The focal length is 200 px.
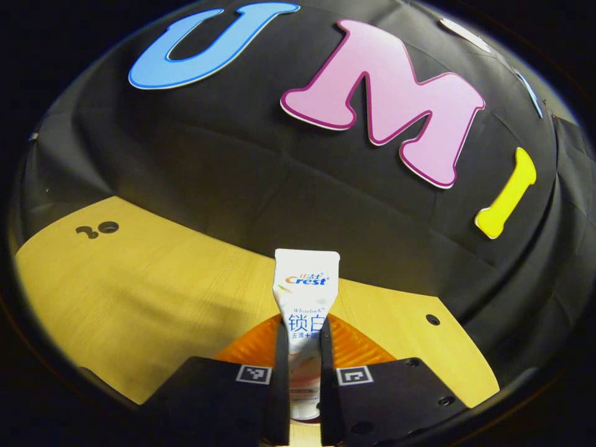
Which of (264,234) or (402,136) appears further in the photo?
(264,234)

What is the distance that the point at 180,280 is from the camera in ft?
0.900

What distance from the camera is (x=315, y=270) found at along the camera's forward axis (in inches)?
5.71

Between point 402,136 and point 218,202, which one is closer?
point 402,136

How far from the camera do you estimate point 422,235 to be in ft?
1.183

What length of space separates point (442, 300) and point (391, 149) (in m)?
0.598

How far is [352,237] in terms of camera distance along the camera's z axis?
1.227ft

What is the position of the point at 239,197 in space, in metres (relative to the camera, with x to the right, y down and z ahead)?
(-0.105, -0.053, 0.341)

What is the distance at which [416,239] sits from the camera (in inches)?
14.44

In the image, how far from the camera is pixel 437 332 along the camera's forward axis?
328 mm

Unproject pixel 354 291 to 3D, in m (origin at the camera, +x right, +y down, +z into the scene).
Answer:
(0.130, 0.178, 0.420)

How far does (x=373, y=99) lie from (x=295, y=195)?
221 mm

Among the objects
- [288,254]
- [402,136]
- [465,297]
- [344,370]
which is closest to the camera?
[344,370]

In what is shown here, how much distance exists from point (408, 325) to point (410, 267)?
6.31 inches

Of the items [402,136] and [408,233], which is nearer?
[402,136]

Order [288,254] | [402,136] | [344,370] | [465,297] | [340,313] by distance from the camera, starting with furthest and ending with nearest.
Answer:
[465,297]
[340,313]
[402,136]
[288,254]
[344,370]

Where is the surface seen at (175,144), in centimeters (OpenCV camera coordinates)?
(-23.2, -17.0, 29.5)

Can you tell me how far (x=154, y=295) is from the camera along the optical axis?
221 mm

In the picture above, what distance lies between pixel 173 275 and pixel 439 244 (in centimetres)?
54.7

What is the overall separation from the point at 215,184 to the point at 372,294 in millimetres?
440

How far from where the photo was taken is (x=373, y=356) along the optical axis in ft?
0.260

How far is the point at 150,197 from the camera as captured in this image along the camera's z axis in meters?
0.367

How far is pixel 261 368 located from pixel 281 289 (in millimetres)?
74
